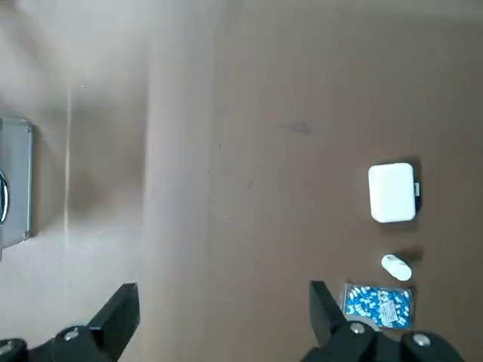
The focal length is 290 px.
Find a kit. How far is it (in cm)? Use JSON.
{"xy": [13, 182], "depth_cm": 55.0}
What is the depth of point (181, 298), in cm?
60.4
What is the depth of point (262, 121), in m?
0.568
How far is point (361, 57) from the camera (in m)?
0.550
